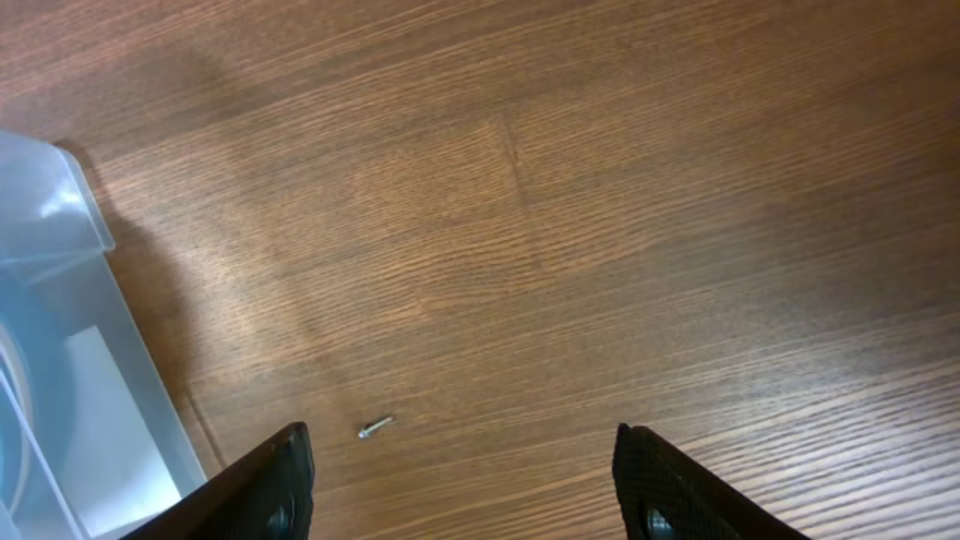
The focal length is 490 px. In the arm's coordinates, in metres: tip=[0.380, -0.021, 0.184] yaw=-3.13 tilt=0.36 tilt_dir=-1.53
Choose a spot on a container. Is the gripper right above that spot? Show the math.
Container: at (98, 458)
Going straight down, the gripper lands at: (480, 305)
Gap right in the picture ≈ -0.238 m
Gap up in the picture ≈ -0.097 m
Picture right, in the arm's axes = (cos(yaw), sin(yaw)) = (cos(-3.13), sin(-3.13)) = (-1.000, -0.012)
Picture up, in the arm's axes = (-sin(yaw), cos(yaw)) = (0.012, -1.000)
Move = gap right × picture right + gap up × picture up = -0.238 × (-1.000, -0.012) + (-0.097) × (0.012, -1.000) = (0.237, 0.100) m
Goal = tip + move = (0.380, -0.021) + (0.237, 0.100) = (0.617, 0.079) m
Distance to move = √(0.237² + 0.100²) = 0.257 m
Lined up (within 0.02 m)? 0.257 ≥ 0.02, so no
